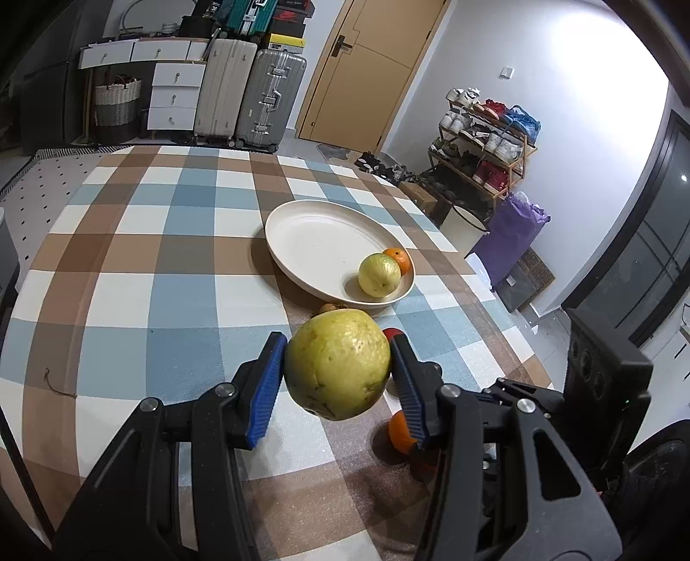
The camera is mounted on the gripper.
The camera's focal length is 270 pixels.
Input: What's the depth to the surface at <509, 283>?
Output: Roughly 160.8 centimetres.
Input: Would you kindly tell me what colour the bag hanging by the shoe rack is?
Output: The bag by the shoe rack is purple.
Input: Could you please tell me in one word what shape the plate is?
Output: Round
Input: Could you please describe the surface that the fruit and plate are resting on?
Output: They are resting on a table with a checked pattern in blue, brown and white.
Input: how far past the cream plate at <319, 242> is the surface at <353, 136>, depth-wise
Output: 225.8 centimetres.
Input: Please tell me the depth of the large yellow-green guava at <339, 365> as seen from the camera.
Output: 9.9 centimetres or so.
